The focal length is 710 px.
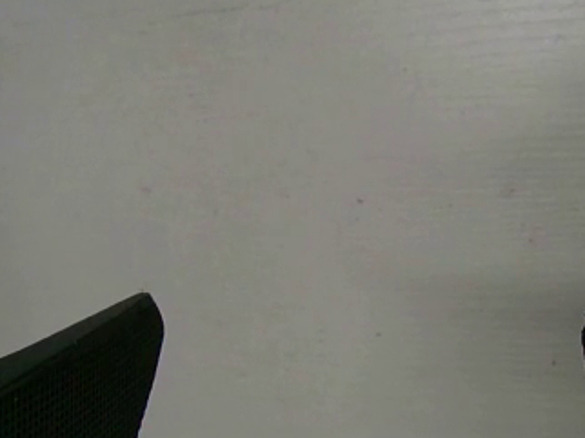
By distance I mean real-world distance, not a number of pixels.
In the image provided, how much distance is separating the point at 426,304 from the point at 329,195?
6.4 cm

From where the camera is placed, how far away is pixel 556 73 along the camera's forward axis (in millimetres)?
254

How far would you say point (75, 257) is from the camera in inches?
15.89

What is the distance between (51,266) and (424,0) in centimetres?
25.6

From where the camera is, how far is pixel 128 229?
0.38 metres

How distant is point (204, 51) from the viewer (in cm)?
32.9

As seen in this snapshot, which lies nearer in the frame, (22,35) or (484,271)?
(484,271)

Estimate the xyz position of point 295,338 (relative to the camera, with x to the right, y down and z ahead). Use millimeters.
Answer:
(2, 57, 344)

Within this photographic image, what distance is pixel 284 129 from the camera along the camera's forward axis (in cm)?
31.9

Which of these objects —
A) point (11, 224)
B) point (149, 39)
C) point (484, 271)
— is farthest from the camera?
point (11, 224)

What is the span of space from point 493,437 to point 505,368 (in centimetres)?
3.5

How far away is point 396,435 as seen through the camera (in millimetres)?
328

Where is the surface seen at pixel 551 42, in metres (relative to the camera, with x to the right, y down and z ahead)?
(0.095, -0.065, 0.252)

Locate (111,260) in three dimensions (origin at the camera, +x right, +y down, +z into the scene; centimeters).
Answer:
(-9.3, 2.2, 39.1)

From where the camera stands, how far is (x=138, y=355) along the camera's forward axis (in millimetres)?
145

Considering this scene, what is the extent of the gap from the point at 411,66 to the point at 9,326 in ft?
0.97

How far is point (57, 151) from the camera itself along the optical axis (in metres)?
0.39

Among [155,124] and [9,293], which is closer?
[155,124]

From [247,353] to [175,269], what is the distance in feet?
0.18

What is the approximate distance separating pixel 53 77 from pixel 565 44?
0.25 metres

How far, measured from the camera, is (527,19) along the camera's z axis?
0.25 metres

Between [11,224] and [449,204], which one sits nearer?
[449,204]

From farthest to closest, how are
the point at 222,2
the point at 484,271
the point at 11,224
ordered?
the point at 11,224, the point at 222,2, the point at 484,271
